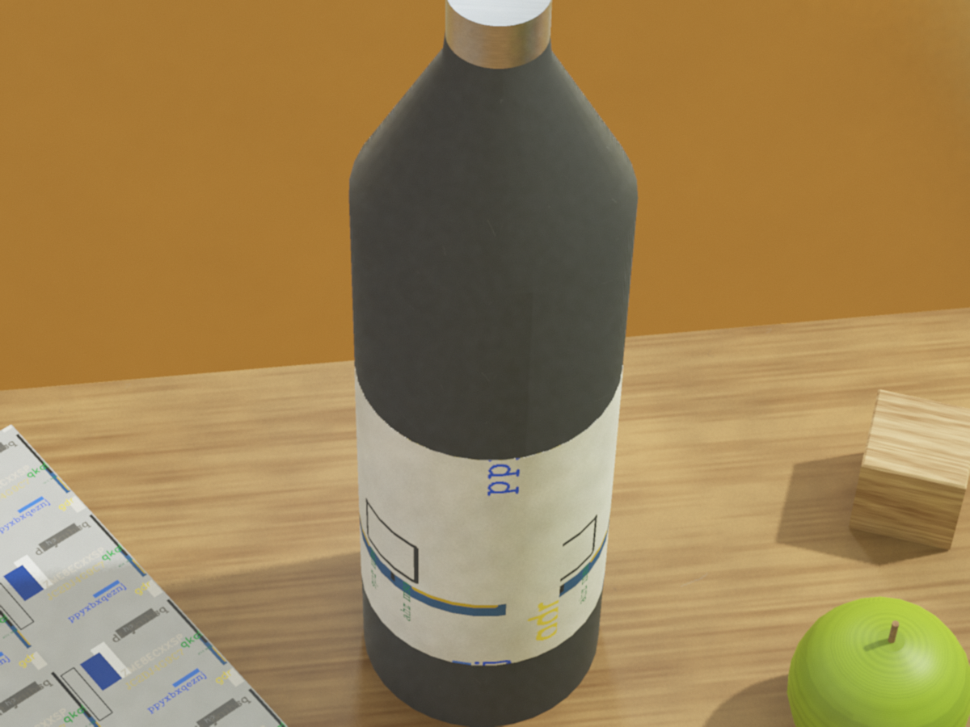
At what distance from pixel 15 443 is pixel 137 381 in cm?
6.5

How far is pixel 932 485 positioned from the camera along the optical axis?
93.9 centimetres

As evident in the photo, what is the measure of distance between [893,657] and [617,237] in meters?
0.20

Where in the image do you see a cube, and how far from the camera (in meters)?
(913,470), 0.940 meters

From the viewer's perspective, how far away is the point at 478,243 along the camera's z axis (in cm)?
72.8

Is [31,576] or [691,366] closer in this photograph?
[31,576]

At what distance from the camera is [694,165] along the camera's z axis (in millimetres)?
1388

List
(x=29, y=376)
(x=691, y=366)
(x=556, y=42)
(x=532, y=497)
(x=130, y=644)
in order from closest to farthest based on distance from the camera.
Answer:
(x=532, y=497) → (x=130, y=644) → (x=691, y=366) → (x=556, y=42) → (x=29, y=376)

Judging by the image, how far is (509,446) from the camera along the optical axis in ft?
2.58

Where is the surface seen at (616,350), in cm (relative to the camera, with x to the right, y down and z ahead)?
(4.1, -0.4, 79.0)

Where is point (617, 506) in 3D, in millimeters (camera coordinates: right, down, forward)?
(52, 56, 976)

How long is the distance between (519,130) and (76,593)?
0.30 meters

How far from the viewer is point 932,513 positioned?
95.1 centimetres

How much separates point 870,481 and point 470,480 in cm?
21.0

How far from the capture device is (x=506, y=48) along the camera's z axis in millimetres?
699

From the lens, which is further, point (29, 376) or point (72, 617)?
point (29, 376)

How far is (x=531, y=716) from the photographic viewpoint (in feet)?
2.99

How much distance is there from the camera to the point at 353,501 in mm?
976
